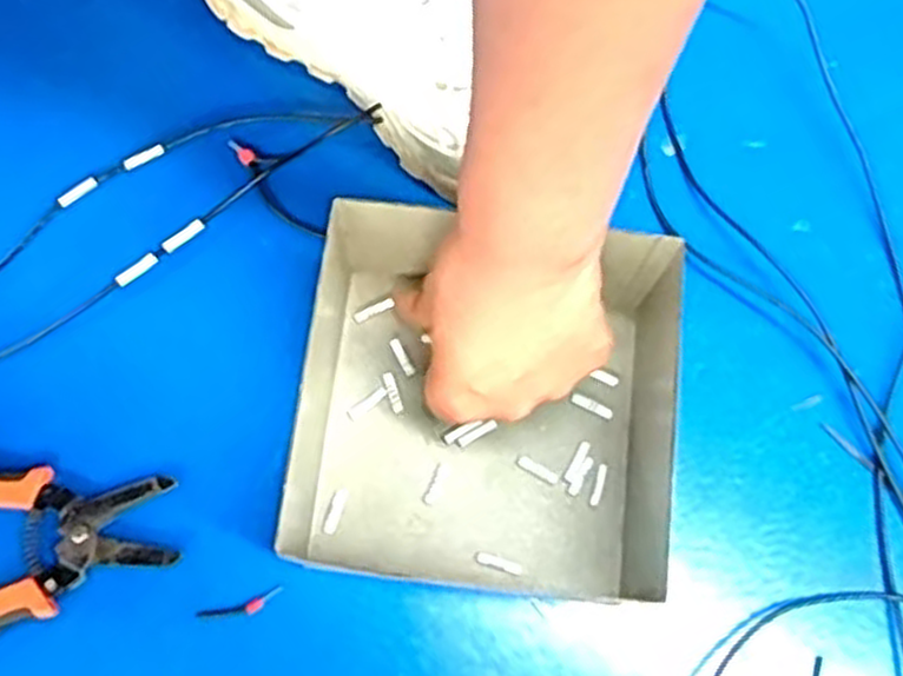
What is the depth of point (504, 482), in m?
0.377
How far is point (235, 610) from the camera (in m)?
0.429
